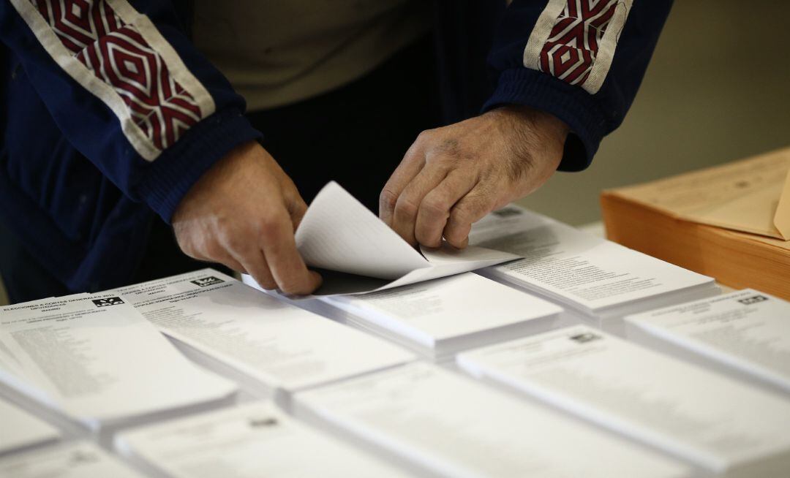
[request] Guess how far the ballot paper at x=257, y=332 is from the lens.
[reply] About 0.800 m.
